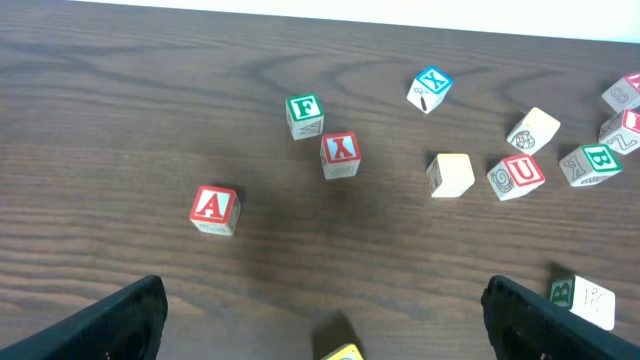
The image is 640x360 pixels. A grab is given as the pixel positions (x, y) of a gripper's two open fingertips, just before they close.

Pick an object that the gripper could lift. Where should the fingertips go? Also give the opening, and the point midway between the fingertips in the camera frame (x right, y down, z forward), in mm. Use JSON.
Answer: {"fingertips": [[310, 164], [365, 157]], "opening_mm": 54, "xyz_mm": [15, -18, 310]}

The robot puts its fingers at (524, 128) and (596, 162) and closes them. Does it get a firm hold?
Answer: No

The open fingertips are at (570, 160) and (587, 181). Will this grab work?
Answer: No

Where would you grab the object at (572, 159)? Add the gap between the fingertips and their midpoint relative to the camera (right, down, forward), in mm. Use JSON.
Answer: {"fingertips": [[545, 152], [620, 186]], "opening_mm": 76, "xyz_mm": [261, -11, 324]}

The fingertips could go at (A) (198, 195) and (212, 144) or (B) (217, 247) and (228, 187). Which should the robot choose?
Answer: B

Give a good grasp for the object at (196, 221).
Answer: [[189, 212], [250, 218]]

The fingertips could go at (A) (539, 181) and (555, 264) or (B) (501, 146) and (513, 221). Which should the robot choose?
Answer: B

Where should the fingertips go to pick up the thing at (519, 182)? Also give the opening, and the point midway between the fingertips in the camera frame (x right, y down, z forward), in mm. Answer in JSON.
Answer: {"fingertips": [[499, 156], [519, 210]], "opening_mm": 59, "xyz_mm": [180, 2, 312]}

